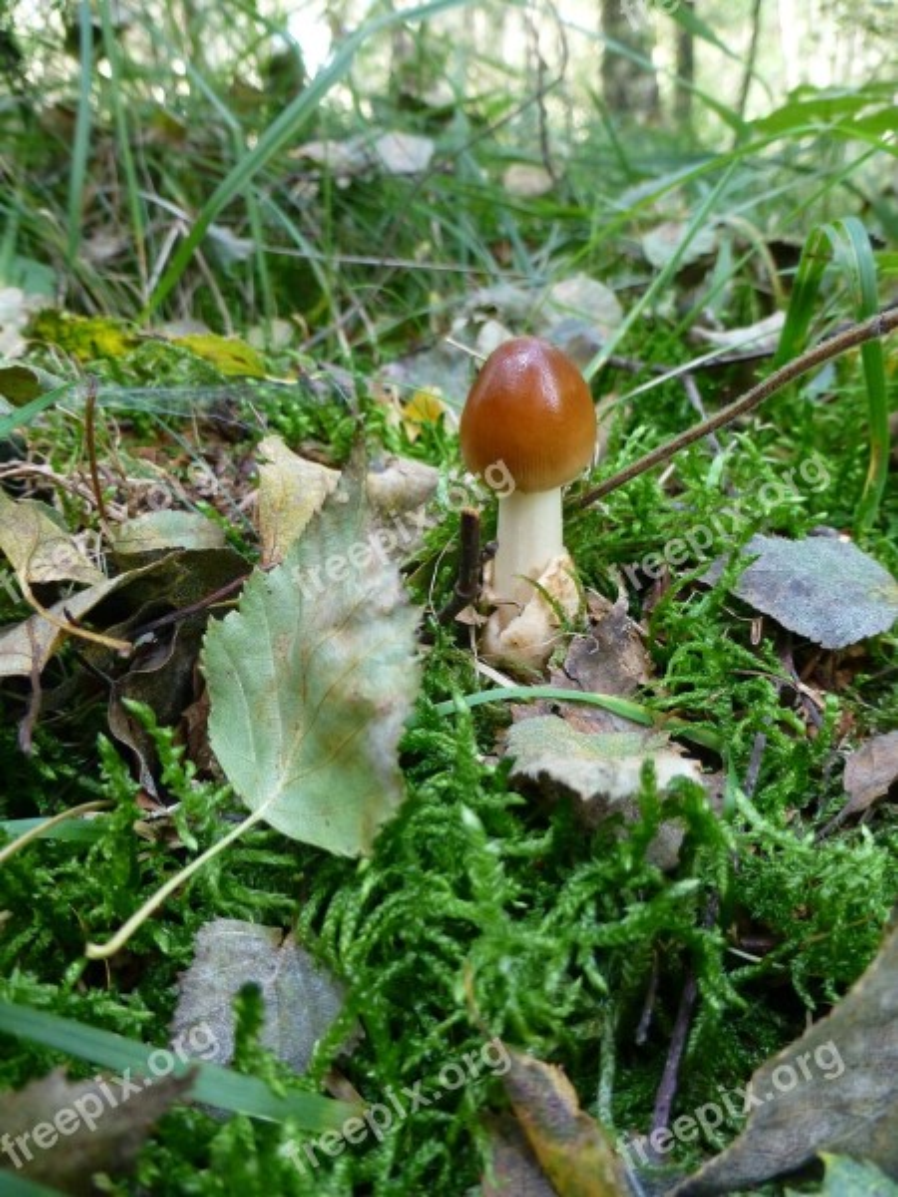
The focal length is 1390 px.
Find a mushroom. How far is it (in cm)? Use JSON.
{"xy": [527, 449], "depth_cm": 28.1}
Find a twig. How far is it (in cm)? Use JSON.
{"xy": [679, 1038], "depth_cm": 20.9}
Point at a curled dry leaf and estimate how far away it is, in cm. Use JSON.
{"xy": [316, 681], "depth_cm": 22.9}
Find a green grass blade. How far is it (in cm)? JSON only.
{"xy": [873, 360], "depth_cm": 30.3}
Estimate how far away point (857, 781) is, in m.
0.248
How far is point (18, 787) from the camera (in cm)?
24.9
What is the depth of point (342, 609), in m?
0.230
